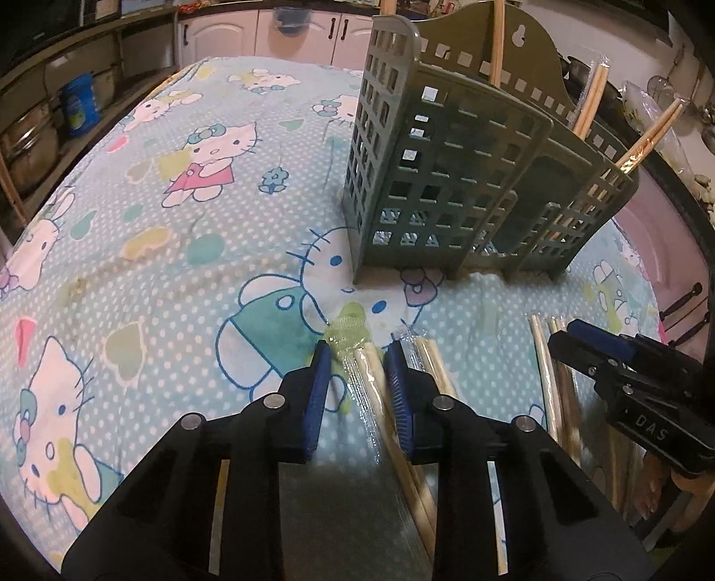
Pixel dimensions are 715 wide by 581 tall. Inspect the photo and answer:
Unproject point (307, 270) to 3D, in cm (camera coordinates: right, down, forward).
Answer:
(-2.5, -0.8, 13.9)

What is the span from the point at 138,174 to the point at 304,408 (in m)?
0.22

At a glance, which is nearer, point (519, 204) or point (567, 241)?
point (519, 204)

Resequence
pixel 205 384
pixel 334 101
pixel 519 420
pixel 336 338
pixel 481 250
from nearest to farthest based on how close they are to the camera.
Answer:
pixel 519 420 → pixel 205 384 → pixel 336 338 → pixel 481 250 → pixel 334 101

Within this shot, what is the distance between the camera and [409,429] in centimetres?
6.8

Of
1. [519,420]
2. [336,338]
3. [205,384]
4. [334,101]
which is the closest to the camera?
[519,420]

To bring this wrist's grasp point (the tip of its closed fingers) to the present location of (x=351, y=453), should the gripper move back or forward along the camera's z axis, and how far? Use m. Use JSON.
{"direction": "back", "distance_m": 0.035}

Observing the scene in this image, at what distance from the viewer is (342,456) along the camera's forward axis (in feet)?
0.31

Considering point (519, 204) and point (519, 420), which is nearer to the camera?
point (519, 420)

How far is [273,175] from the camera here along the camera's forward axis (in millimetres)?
175

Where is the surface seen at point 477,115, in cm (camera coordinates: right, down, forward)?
(4.2, -5.9, 7.7)

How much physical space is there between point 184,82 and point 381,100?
0.40 meters

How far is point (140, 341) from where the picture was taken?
0.10 meters

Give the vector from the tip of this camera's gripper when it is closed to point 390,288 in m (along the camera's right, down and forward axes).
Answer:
(0.018, -0.033, 0.012)

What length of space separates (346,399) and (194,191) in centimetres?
16.0

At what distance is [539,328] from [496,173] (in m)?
0.11

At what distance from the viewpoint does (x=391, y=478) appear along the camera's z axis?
9.2 centimetres

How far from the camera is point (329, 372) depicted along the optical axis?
0.359ft

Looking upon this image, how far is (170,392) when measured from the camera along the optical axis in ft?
0.30

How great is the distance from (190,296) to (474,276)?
161mm

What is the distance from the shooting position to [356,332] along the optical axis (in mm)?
126

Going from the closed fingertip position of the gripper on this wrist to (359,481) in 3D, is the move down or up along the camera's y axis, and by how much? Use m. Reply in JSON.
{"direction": "down", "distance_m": 0.044}

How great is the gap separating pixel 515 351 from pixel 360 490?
0.11m

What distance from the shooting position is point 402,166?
0.10 m

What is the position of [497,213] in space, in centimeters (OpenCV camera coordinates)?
(7.0, -3.6, 12.1)

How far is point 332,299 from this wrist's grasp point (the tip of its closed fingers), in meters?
0.03
